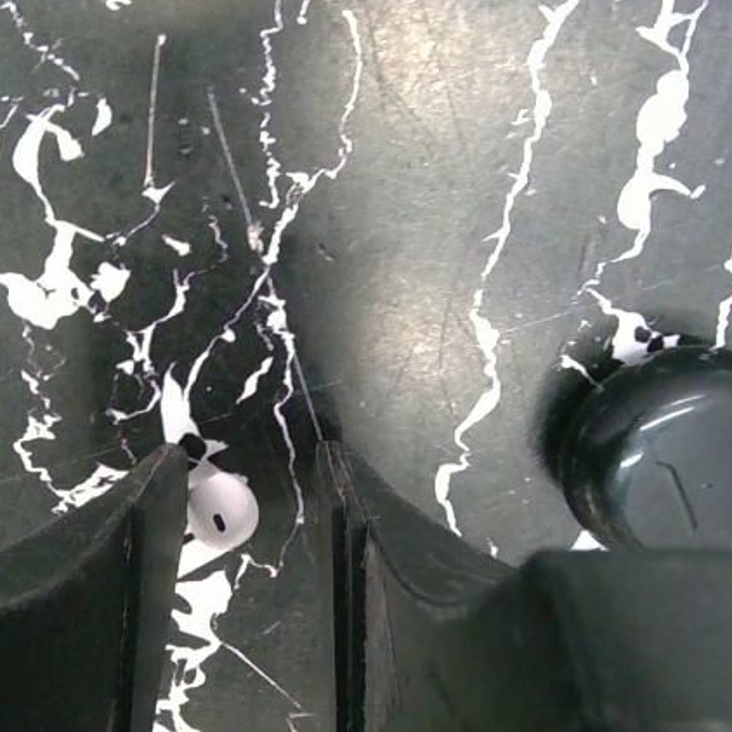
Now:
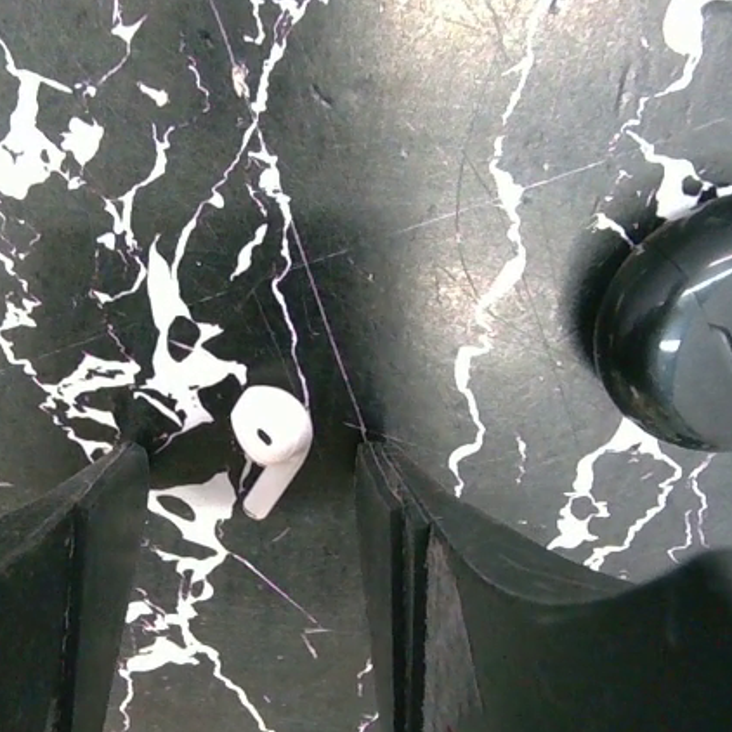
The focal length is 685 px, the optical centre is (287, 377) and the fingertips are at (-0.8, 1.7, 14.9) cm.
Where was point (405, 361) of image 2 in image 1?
[391, 476]
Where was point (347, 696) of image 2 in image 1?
out of view
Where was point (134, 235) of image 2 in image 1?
[151, 362]
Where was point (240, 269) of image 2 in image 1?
[246, 394]
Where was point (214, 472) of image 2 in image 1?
[212, 571]
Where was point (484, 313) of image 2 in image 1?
[463, 435]
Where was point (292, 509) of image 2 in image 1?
[283, 604]
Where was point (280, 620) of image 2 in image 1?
[266, 705]
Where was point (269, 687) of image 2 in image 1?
out of view
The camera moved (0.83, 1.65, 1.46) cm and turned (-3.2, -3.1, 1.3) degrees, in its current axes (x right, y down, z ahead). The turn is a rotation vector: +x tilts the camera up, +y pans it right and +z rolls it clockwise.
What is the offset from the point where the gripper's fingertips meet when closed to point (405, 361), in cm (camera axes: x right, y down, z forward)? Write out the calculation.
In image 1: (391, 476)
Lens distortion: small
Corrected for the turn = (391, 476) rotated by (3.2, 3.1, -1.3) degrees = (430, 435)
Shift in y = 435 - 361 = 74 px
Pixels from centre = 435 - 377 = 58 px
Depth = (focal length * move down - pixels from centre * move ahead) / shift = (685 * 1.65 - 58 * 1.46) / 74 = (1130.25 - 84.68) / 74 = 1045.57 / 74 = 14.1 cm
Right of the camera = (x - centre x) * depth / focal length = (405 - 287) * 14.1 / 685 = 2.4 cm
Down from the camera = (y - centre y) * depth / focal length = (361 - 377) * 14.1 / 685 = -0.3 cm
From the fingertips = (right, down, depth) - fingertips = (2.4, -0.3, 14.1) - (-0.8, 1.7, 14.9) = (3.2, -2.0, -0.8) cm
Between the fingers? no
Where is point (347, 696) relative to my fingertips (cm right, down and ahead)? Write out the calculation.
In image 1: out of view, so can't triangulate
Depth by eye ~ 18.8 cm
Right of the camera = (x - centre x) * depth / focal length = (347 - 287) * 18.8 / 685 = 1.6 cm
Down from the camera = (y - centre y) * depth / focal length = (696 - 377) * 18.8 / 685 = 8.8 cm
From the fingertips = (right, down, depth) - fingertips = (1.6, 8.8, 18.8) - (-0.8, 1.7, 14.9) = (2.4, 7.1, 3.9) cm
Between the fingers? no
